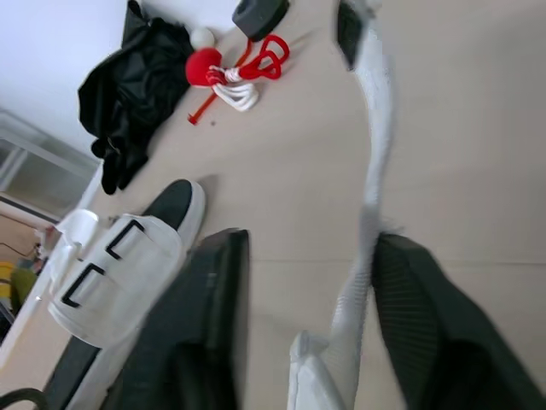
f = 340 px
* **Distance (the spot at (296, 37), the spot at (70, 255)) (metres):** 0.32
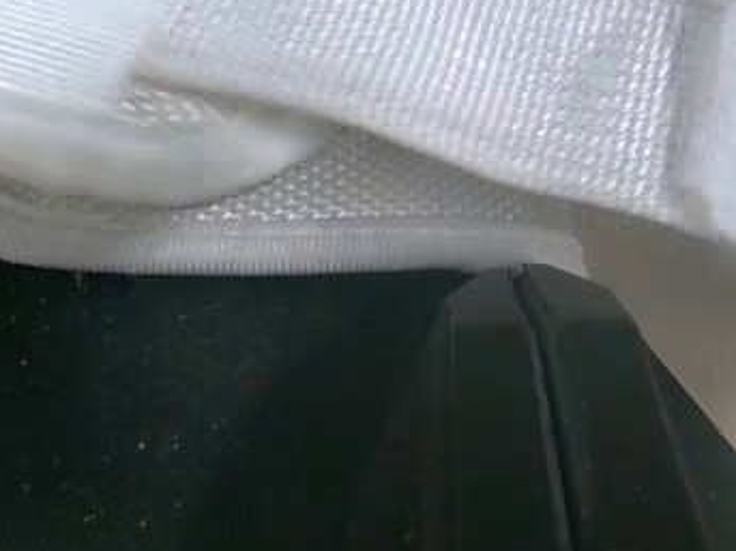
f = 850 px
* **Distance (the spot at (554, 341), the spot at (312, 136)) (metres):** 0.04
